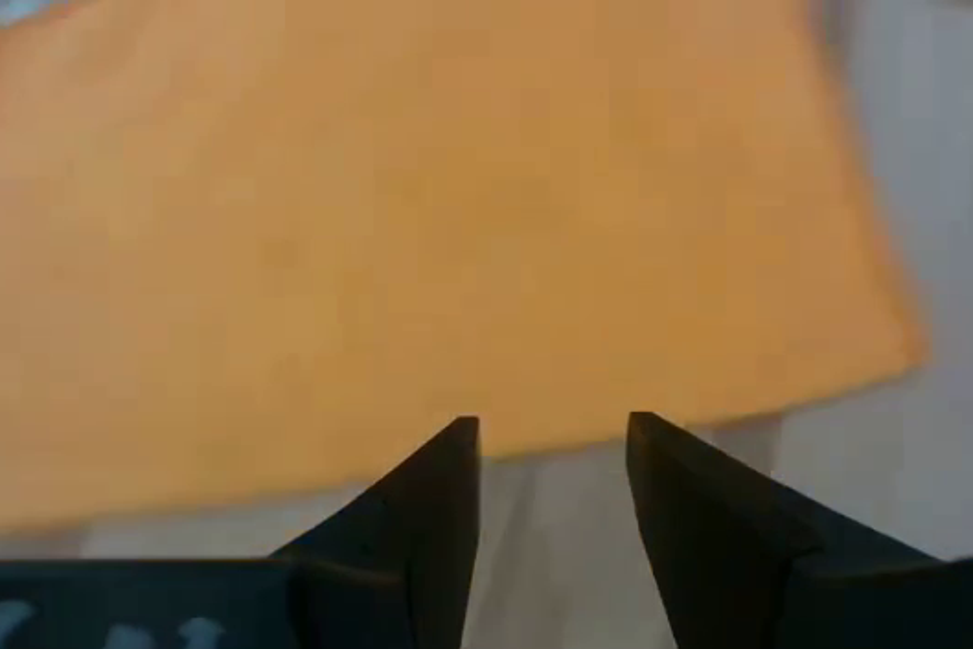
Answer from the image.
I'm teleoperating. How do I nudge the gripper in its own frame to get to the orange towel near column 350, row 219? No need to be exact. 6 cm left, then 3 cm up, then 9 cm forward
